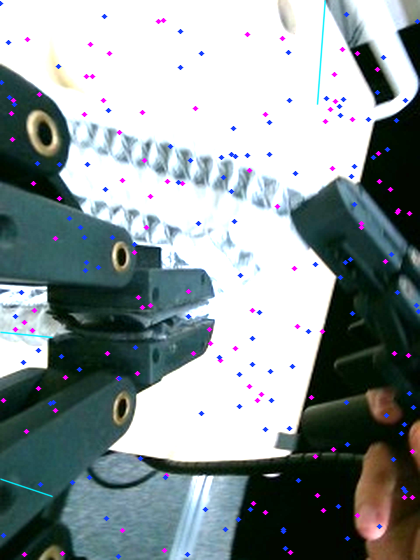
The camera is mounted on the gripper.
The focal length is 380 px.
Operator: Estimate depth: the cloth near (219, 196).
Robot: Approximately 0.117 m.
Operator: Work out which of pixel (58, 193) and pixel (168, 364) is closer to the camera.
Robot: Pixel (58, 193).
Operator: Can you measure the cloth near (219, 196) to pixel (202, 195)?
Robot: Approximately 0.005 m.
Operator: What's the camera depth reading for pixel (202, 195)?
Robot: Approximately 0.116 m.
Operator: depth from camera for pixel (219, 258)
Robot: Approximately 0.116 m.
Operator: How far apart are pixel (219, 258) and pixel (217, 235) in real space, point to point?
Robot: Approximately 0.007 m.
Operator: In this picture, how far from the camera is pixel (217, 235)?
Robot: Approximately 0.115 m.
